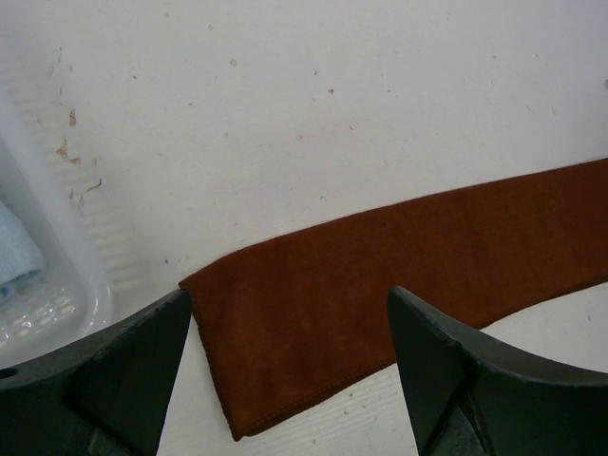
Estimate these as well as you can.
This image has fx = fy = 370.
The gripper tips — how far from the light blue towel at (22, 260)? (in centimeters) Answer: 21.3 cm
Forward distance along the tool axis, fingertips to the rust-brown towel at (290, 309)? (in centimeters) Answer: 8.7 cm
